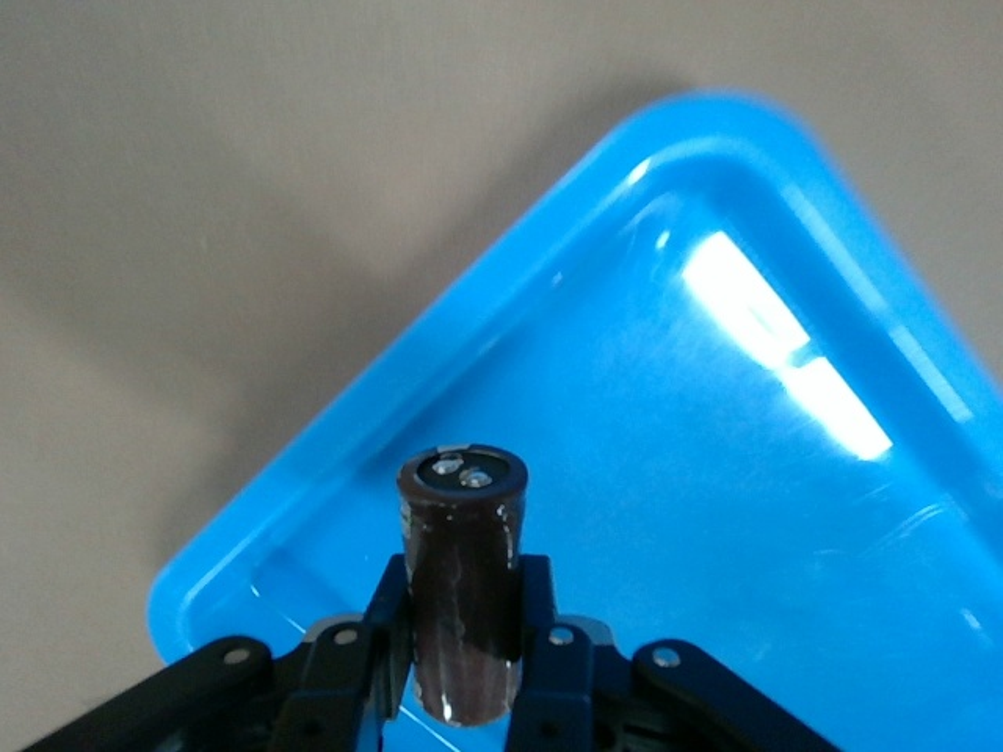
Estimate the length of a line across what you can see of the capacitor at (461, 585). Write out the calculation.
True span ~ 2.4 cm
Endpoints: (409, 585), (519, 585)
Span in pixels = 519 - 409 = 110 px
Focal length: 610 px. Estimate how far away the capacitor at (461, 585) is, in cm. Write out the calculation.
Distance = focal length * true span / span in pixels = 610 * 2.4 / 110 = 13.3 cm
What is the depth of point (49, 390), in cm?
21.4
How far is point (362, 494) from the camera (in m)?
0.218
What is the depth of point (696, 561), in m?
0.219
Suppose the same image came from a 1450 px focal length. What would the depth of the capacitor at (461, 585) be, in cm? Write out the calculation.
Distance = focal length * true span / span in pixels = 1450 * 2.4 / 110 = 31.6 cm
